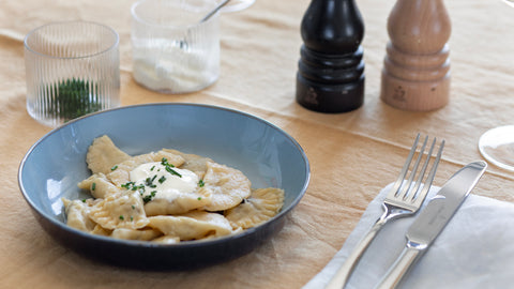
Relative to the camera, is the bowl rim nearer than the blue ceramic bowl?
a: Yes
b: No
a
How far apart are the blue ceramic bowl at (x=149, y=136) and the ribbed glass tumbler at (x=71, y=71) in real space, point to point?
a: 6.0 cm
b: 17.1 cm
c: 3.5 cm
d: 10.1 cm
d
From where this photo was taken, how far away is the fork tine at (x=428, y=179)?
a: 196.3 cm
b: 120.8 cm
c: 319.0 cm
d: 74.3 cm
d
Determine whether the pelmeni dumpling at (x=192, y=225) or the ribbed glass tumbler at (x=71, y=71) is closer to the camera.
a: the ribbed glass tumbler
b: the pelmeni dumpling
b
How much distance separates the camera from the white cream sauce at (x=164, y=180)?
a: 39.7 cm
b: 72.7 cm
b
Nearer to camera: the surface at (x=507, y=189), or the surface at (x=3, y=33)?
a: the surface at (x=507, y=189)
b: the surface at (x=3, y=33)
a
Could you estimate how far the surface at (x=470, y=175) is from the camera?
a: 140.1 cm
b: 75.7 cm
c: 40.9 cm
d: 22.1 cm
b
Judging from the image, how far is the bowl rim at (x=159, y=244) from the pelmeni dumpling at (x=192, y=225)?
a: 4.4 cm
b: 2.0 cm
c: 2.9 cm
d: 6.5 cm
a
